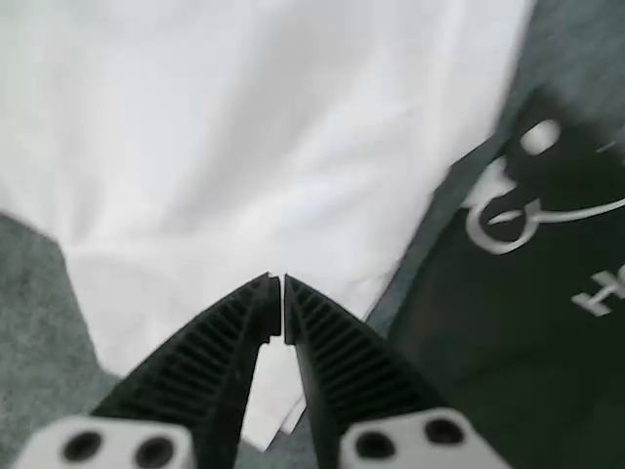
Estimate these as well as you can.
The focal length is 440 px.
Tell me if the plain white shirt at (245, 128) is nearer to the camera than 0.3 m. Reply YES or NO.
YES
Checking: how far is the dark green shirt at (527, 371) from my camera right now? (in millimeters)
212 mm
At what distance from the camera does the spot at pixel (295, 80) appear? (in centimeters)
19.0 cm
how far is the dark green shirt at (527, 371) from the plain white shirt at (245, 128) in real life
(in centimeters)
17.4 cm
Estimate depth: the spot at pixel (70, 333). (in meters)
0.207 m
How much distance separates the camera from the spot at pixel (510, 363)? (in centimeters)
21.0 cm
